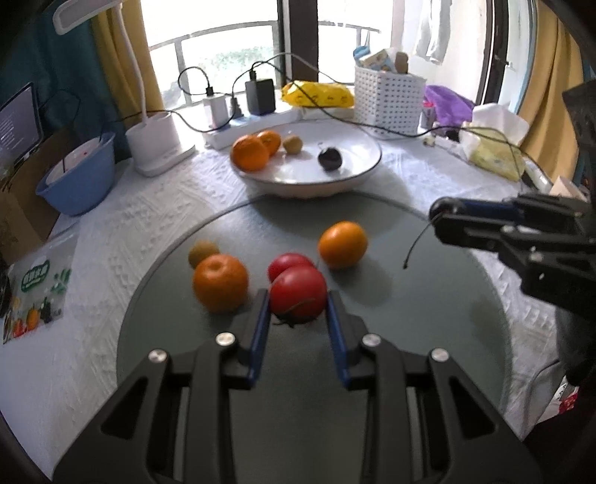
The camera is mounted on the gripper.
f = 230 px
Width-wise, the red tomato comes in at 3 cm.
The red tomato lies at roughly 11 cm from the camera.
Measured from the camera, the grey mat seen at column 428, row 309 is 14 cm away.
